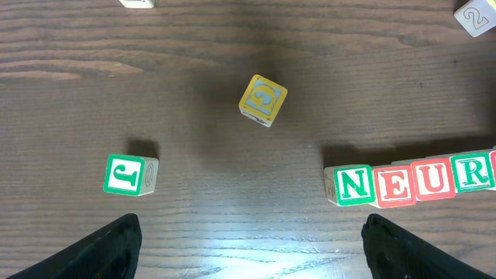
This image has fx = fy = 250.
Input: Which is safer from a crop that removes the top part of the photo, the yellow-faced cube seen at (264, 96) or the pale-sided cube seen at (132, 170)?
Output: the pale-sided cube
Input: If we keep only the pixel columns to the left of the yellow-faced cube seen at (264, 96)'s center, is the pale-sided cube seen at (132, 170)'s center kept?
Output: yes
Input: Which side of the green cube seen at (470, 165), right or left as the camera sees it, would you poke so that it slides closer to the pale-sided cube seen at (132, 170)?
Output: right
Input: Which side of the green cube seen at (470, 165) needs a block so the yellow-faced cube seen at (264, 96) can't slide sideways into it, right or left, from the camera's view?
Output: left
